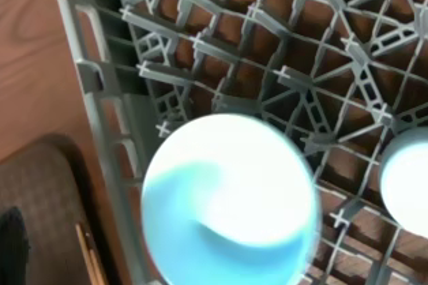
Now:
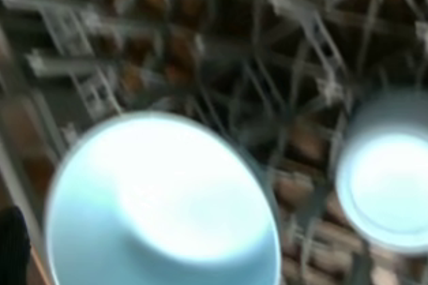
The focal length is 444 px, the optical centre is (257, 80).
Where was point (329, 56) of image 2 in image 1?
[372, 98]
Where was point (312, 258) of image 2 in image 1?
[337, 263]
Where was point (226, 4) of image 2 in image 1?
[290, 48]
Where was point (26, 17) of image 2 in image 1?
[121, 34]
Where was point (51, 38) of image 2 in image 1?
[136, 54]
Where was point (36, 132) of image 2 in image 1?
[123, 126]
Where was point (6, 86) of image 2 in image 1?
[106, 85]
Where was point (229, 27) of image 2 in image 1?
[291, 66]
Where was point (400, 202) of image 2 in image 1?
out of view
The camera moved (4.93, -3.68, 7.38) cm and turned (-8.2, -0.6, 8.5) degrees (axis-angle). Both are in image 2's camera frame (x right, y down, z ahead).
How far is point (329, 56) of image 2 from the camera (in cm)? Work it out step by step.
Match in image 1: (372, 98)
Lens distortion: small
Without the rotation = (372, 98) rotated by (8.2, 0.6, -8.5) degrees = (374, 17)
Parallax in x = 374 - 329 = 45 px
Pixels from centre = 374 - 257 = 117 px
Depth = (focal length * move right - pixels from centre * move ahead) / parallax = (444 * 4.93 - 117 * 7.38) / 45 = (2188.92 - 863.46) / 45 = 1325.46 / 45 = 29.5 cm
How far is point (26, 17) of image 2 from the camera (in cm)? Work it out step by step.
Match in image 1: (121, 34)
Lens distortion: small
Without the rotation = (121, 34) rotated by (8.2, 0.6, -8.5) degrees = (113, -10)
Parallax in x = 113 - 26 = 87 px
Pixels from centre = 113 - 257 = -144 px
Depth = (focal length * move right - pixels from centre * move ahead) / parallax = (444 * 4.93 - (-144) * 7.38) / 87 = (2188.92 - (-1062.72)) / 87 = 3251.64 / 87 = 37.4 cm
